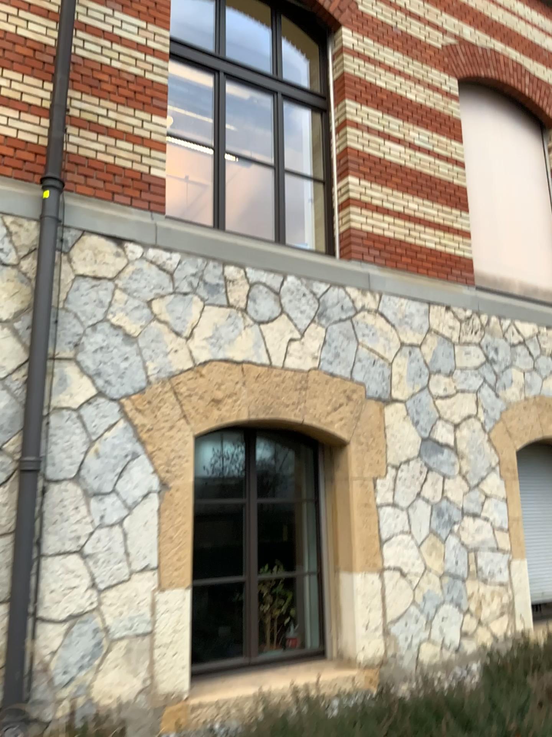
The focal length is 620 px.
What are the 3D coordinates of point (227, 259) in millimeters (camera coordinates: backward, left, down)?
(-4598, 356, -757)

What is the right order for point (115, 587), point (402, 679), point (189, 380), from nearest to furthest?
point (402, 679) → point (115, 587) → point (189, 380)

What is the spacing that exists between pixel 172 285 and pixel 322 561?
2.43 meters

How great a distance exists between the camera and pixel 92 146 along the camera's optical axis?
14.1 ft

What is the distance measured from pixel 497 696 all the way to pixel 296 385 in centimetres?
241

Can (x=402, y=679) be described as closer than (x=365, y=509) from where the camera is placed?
Yes

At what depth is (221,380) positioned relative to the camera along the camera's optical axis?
14.2 feet

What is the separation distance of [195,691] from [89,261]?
2.90m

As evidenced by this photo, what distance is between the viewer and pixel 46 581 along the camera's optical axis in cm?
348

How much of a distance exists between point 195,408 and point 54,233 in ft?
4.79

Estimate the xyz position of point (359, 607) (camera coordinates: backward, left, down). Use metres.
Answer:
(-4.59, -0.63, 1.84)

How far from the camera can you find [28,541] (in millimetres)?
3463

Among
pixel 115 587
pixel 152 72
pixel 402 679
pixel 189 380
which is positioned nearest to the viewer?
pixel 402 679

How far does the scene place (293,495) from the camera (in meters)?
4.95

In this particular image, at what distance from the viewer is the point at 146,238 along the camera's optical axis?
430 cm

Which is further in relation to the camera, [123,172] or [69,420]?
[123,172]

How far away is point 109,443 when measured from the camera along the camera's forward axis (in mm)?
3838

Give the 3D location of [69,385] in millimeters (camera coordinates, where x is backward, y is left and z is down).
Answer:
(-3775, 1263, 154)

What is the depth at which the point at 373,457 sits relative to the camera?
4879 mm

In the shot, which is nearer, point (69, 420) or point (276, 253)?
point (69, 420)

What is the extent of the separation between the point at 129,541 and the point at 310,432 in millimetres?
1616

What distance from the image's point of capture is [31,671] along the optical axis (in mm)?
3344

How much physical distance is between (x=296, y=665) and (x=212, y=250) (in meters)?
3.11
